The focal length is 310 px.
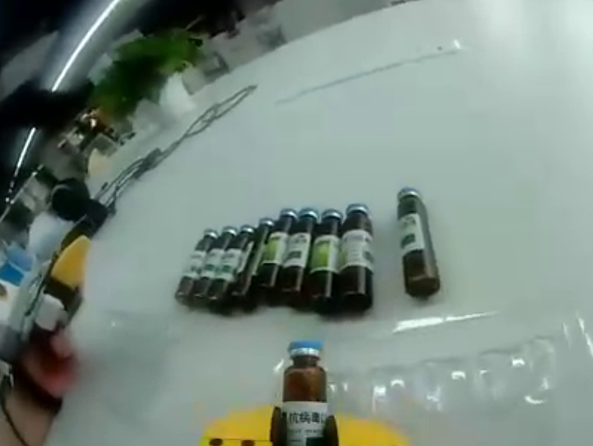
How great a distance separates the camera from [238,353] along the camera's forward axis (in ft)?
0.59

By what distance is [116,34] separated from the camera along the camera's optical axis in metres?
3.95

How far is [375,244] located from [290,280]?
2.18 inches

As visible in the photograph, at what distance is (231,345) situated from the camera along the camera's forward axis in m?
0.19

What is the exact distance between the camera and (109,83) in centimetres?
72.6

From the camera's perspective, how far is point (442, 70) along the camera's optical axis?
312mm

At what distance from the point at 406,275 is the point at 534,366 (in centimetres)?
7.6

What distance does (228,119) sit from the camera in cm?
57.3

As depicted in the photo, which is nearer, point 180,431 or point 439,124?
point 180,431

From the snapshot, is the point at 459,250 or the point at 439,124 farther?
the point at 439,124

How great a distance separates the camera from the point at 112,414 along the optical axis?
197mm

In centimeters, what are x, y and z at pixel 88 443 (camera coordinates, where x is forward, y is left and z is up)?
(18.6, 19.7, -19.1)

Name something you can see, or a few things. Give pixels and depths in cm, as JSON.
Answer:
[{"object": "bottle", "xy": [302, 408], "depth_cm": 9.7}]

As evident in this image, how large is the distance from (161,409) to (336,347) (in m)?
0.14

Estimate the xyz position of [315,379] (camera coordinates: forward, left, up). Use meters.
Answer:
(0.106, -0.007, -0.058)

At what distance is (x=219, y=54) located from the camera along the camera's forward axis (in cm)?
472.2

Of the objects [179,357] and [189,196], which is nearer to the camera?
[179,357]

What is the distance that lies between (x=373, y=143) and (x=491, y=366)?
207 mm
